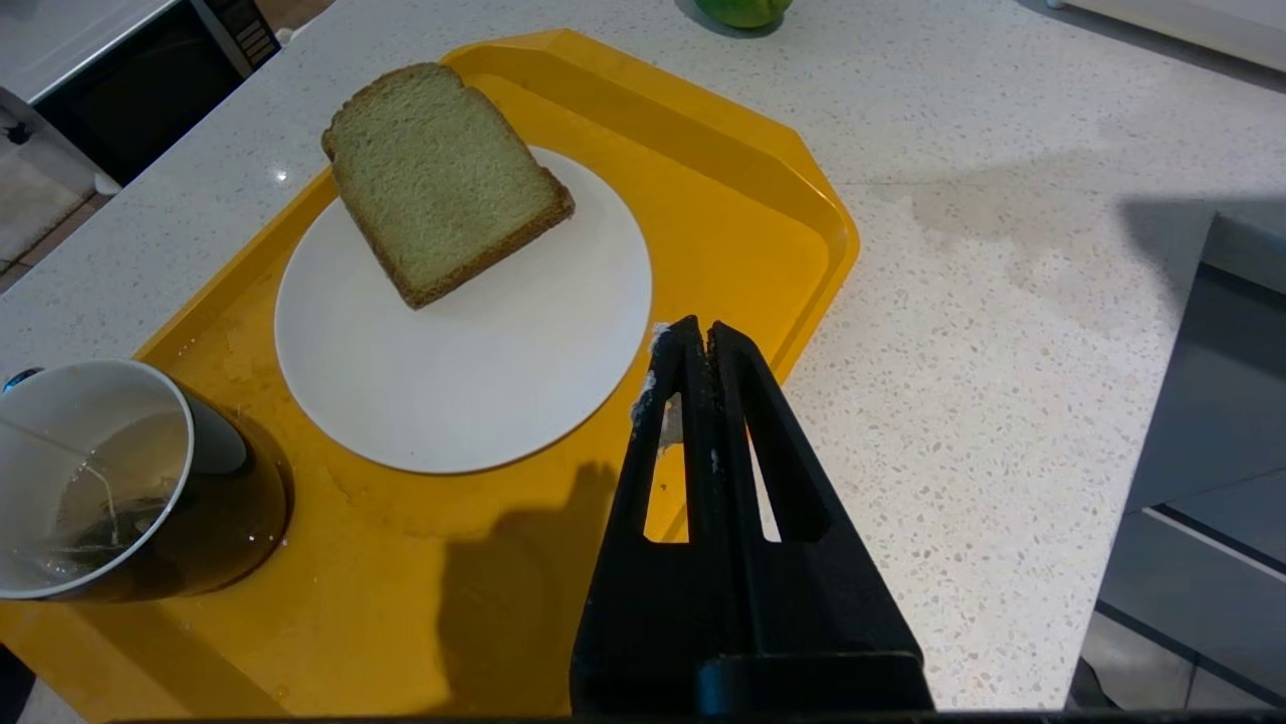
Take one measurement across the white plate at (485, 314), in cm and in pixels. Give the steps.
True size ≈ 19.6 cm
Edge pixels: (282, 367), (650, 271)
Size in the image = √((650 − 282)² + (367 − 271)²) = 380 px
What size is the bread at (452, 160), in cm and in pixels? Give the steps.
True size ≈ 10.0 cm
Edge pixels: (356, 222), (508, 125)
Size in the image = √((508 − 356)² + (222 − 125)²) = 180 px
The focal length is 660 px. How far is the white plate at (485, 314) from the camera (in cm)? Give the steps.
Distance from the camera = focal length × true size / size in the image = 660 × 19.6 / 380 = 34.0 cm
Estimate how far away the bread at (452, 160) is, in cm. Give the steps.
Distance from the camera = focal length × true size / size in the image = 660 × 10.0 / 180 = 36.7 cm
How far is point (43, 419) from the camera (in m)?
0.253
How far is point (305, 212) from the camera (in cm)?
38.3
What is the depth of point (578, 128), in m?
0.420
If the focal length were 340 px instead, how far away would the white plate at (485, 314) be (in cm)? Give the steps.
Distance from the camera = focal length × true size / size in the image = 340 × 19.6 / 380 = 17.5 cm
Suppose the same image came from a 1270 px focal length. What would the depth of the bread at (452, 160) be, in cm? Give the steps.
Distance from the camera = focal length × true size / size in the image = 1270 × 10.0 / 180 = 70.6 cm
